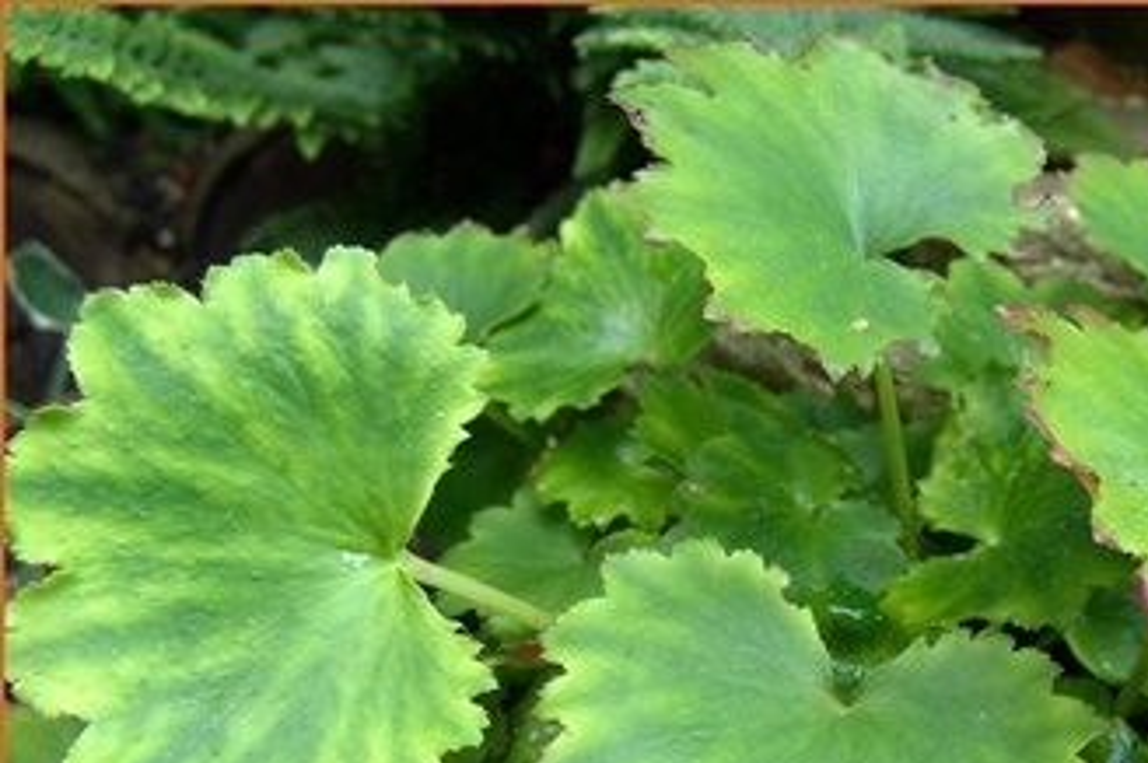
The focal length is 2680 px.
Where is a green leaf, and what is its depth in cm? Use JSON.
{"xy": [803, 761], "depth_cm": 29.5}
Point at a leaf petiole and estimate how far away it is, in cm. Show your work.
Position in the image: (894, 453)
Opposite edges: (880, 358), (911, 551)
Size in the image = sqrt((911 - 880)^2 + (551 - 358)^2) = 195 px
Actual size: about 2.6 cm
Depth = focal length * actual size / size in the image = 2680 * 2.6 / 195 = 35.7 cm
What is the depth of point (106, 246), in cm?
54.1
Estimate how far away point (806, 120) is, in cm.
34.0
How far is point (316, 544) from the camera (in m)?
0.307
